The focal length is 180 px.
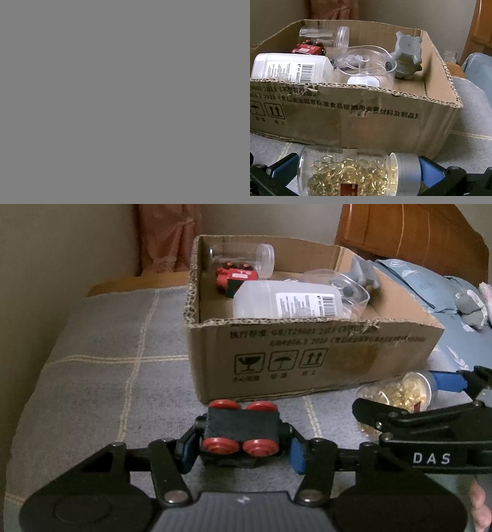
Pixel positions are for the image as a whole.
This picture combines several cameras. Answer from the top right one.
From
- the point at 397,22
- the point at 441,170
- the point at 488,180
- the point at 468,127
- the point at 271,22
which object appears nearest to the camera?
the point at 488,180

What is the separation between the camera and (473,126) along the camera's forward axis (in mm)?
228

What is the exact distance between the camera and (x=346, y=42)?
31.7cm

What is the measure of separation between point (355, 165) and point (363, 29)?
0.942 feet

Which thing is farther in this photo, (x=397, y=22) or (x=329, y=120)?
(x=397, y=22)

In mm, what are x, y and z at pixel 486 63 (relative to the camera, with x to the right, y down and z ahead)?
(574, -181, 755)

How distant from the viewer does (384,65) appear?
23.8 cm

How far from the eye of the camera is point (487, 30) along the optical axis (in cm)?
80.9

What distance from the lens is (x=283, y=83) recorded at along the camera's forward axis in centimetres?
13.3

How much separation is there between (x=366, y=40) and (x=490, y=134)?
0.279 m

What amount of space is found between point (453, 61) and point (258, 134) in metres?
1.194

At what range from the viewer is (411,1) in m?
0.974

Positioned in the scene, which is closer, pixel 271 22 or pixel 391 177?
pixel 391 177

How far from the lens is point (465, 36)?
102.9 centimetres

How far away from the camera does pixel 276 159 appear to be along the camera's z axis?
0.158m

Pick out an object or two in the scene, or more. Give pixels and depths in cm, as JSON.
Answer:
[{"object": "white bottle", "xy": [292, 68], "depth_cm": 16.4}, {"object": "red toy car", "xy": [310, 49], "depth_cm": 27.0}, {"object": "grey figurine", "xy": [406, 54], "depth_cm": 21.7}]

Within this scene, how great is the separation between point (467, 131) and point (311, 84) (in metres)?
0.206

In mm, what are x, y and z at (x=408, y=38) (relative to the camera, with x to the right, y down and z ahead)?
(49, -78, 225)
